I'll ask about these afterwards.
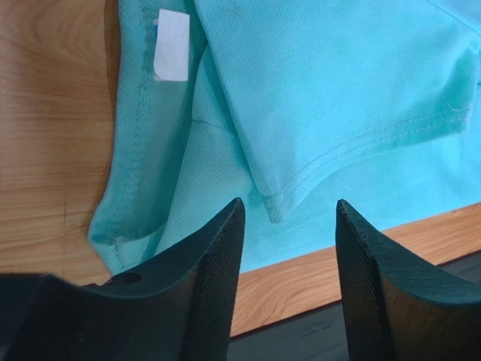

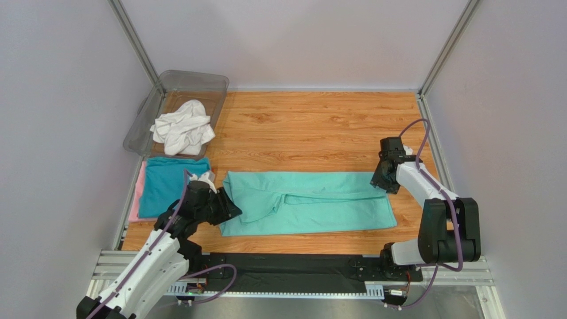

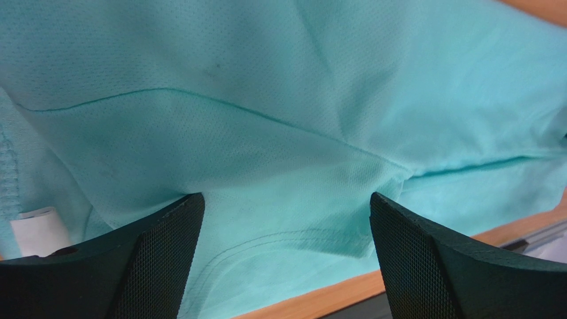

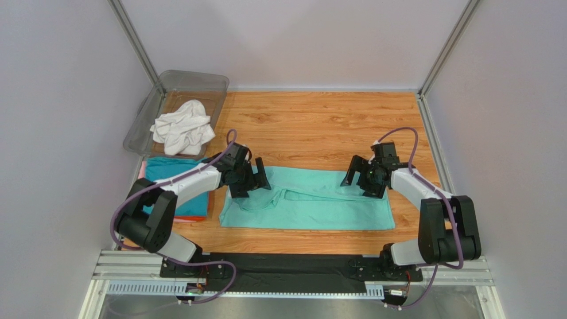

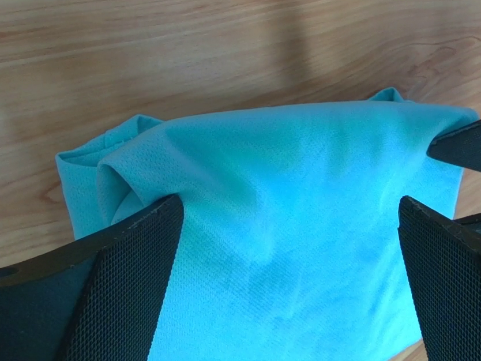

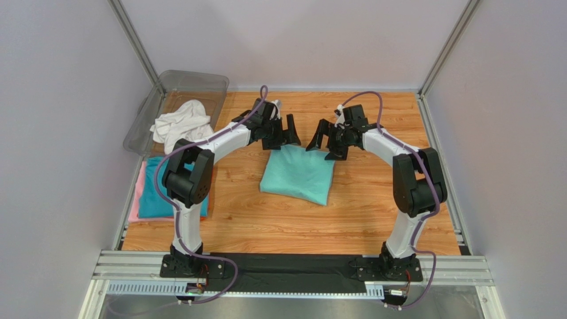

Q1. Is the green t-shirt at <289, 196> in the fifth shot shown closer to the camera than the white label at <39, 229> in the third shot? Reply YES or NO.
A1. NO.

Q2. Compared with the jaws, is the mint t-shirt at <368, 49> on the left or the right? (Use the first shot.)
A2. right

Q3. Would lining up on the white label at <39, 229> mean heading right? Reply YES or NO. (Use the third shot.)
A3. NO.

